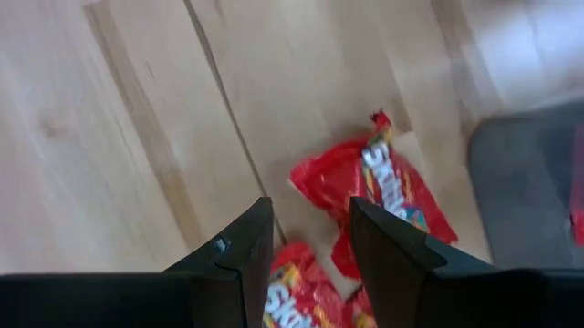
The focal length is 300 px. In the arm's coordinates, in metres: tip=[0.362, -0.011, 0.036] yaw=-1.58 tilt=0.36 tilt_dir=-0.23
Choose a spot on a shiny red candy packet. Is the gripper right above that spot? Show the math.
Shiny red candy packet: pixel (359, 169)
Going straight down, the gripper lands at: (308, 202)
Error right in the picture ≈ 0.023 m
Error up in the picture ≈ 0.015 m
Picture right, in the arm's axes = (cos(yaw), sin(yaw)) = (cos(-1.58), sin(-1.58)) = (-0.009, -1.000)
Picture up, in the arm's axes = (-sin(yaw), cos(yaw)) = (1.000, -0.009)
Move = error right · picture right + error up · picture up = 0.023 · (-0.009, -1.000) + 0.015 · (1.000, -0.009) = (0.015, -0.023) m
New position = tip + move = (0.362, -0.011) + (0.015, -0.023) = (0.377, -0.034) m
Length of the move = √(0.015² + (-0.023)²) = 0.027 m
Lined up (within 0.02 m)? 0.027 ≥ 0.02, so no
